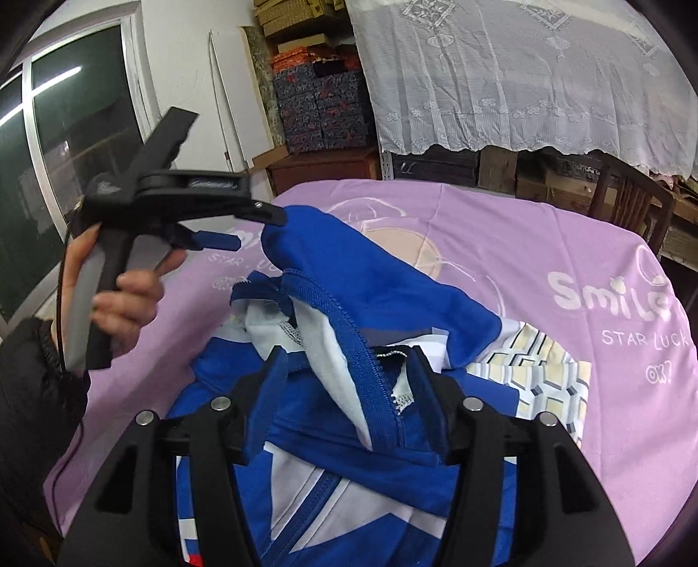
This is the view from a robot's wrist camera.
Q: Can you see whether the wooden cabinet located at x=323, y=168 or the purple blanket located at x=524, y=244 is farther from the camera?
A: the wooden cabinet
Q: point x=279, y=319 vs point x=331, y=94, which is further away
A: point x=331, y=94
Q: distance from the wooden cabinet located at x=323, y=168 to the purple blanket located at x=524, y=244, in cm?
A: 107.3 centimetres
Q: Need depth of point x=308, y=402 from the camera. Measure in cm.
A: 18.4 centimetres
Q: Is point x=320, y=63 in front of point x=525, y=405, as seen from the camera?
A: no
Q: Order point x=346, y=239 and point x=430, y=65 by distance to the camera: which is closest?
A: point x=346, y=239
